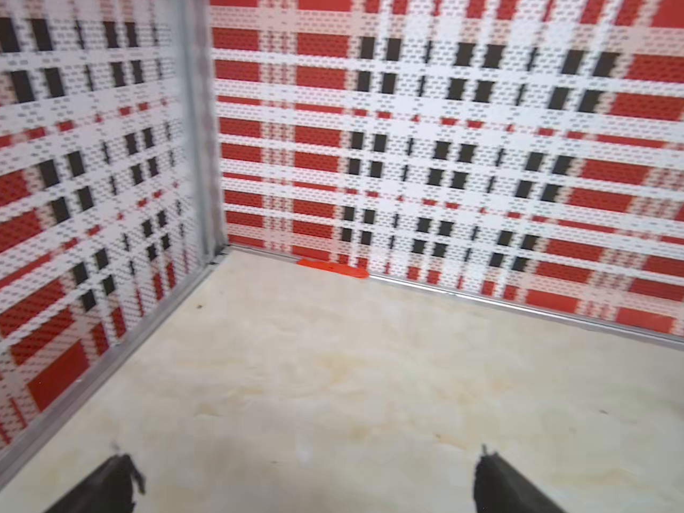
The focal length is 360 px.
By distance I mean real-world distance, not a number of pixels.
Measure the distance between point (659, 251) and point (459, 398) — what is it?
346 millimetres

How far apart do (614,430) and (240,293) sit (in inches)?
16.38

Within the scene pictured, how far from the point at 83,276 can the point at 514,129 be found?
1.722 ft

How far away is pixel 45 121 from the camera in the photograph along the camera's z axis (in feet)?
0.97

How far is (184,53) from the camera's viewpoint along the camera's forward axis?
45.0 cm

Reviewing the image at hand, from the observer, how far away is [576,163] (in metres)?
0.47

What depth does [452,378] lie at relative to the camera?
1.274ft

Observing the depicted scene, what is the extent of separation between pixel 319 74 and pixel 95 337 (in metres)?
0.41

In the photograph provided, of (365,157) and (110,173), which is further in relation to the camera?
(365,157)

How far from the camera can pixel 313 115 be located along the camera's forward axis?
1.632 feet

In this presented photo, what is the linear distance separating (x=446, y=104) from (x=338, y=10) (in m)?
0.17

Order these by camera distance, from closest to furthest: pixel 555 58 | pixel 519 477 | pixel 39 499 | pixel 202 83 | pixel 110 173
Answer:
pixel 519 477
pixel 39 499
pixel 110 173
pixel 555 58
pixel 202 83

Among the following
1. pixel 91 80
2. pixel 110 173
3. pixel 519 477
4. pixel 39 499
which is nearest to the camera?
pixel 519 477

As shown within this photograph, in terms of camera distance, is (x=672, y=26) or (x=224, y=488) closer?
(x=224, y=488)

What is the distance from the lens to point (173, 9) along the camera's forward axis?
42.8 cm

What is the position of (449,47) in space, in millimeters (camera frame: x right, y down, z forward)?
(119, -223, 438)

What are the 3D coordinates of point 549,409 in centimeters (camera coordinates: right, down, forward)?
(20.0, 14.1, 37.1)

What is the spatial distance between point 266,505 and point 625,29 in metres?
0.54

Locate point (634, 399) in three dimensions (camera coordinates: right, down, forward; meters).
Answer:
(0.295, 0.138, 0.396)

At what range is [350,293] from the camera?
49.5 cm

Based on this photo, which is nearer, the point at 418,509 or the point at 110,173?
the point at 418,509

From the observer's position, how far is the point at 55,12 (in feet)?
0.96

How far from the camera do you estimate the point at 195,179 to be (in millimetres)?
526
